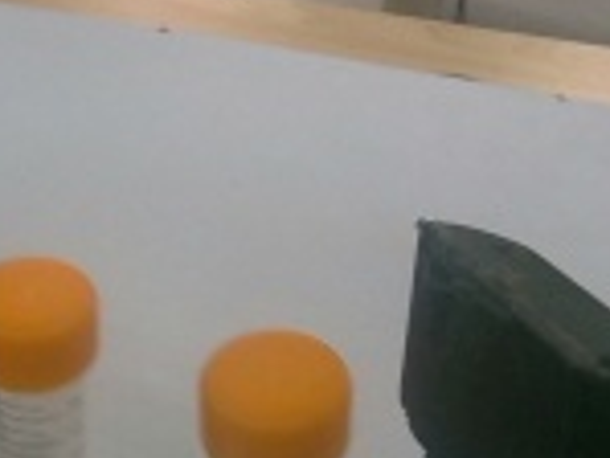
the spot at pixel column 567, row 153 camera range - 41.6 centimetres
depth margin the spot at pixel column 350, row 345 over the spot at pixel column 296, row 349 - 18.6 centimetres
camera range to the spot at pixel column 251, row 419 - 11.5 centimetres
depth to the spot at pixel column 133, row 427 - 27.2 centimetres
distance camera to the spot at pixel column 313, row 120 - 42.4 centimetres
estimated depth of the spot at pixel column 436, row 79 - 46.0 centimetres
